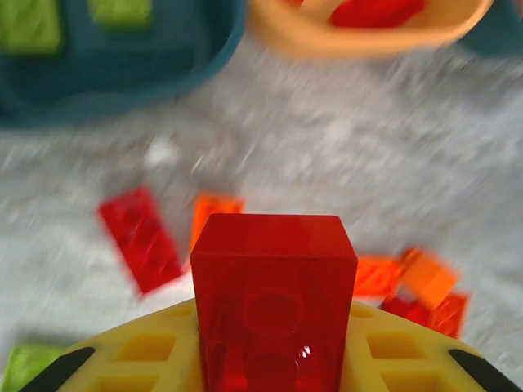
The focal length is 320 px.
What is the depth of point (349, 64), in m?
0.25
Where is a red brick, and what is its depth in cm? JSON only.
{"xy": [274, 278], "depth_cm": 6.4}
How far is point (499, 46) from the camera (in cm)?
24.3
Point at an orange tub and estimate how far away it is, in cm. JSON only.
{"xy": [359, 41], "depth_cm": 17.8}
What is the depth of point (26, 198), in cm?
20.2
